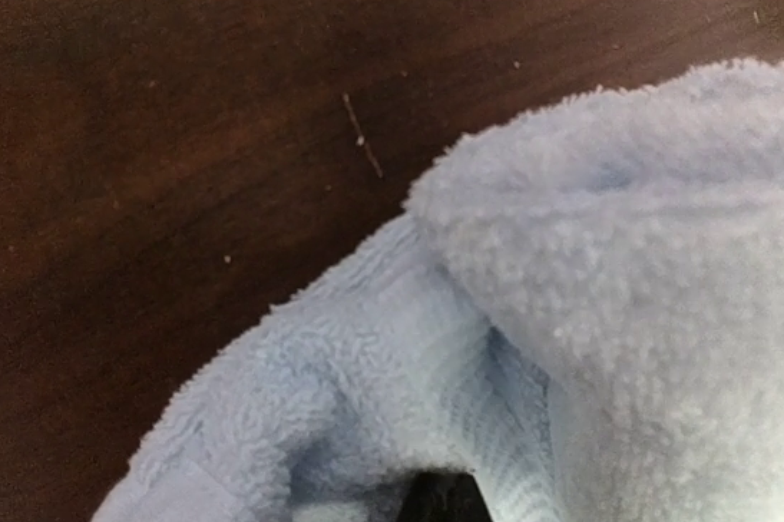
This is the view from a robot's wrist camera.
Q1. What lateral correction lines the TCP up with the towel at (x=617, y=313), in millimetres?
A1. 19 mm right

